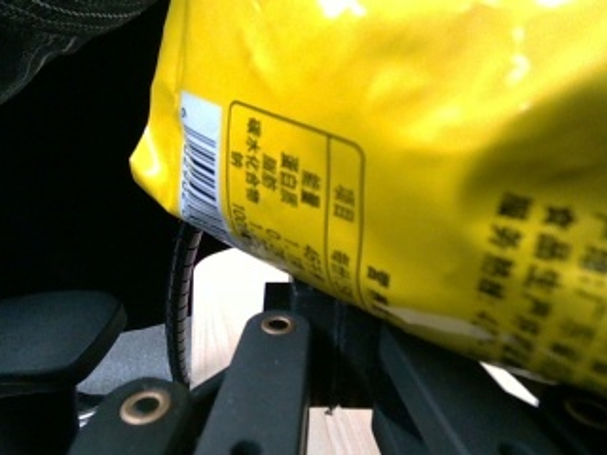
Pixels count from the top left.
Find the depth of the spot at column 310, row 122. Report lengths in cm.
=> 6 cm
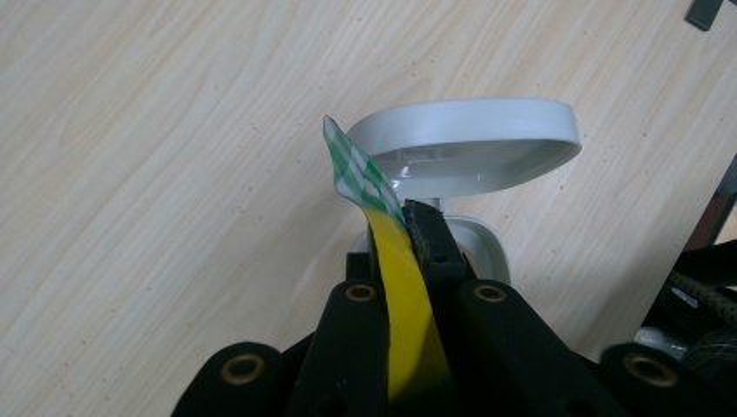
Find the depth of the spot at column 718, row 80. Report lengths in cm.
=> 31 cm
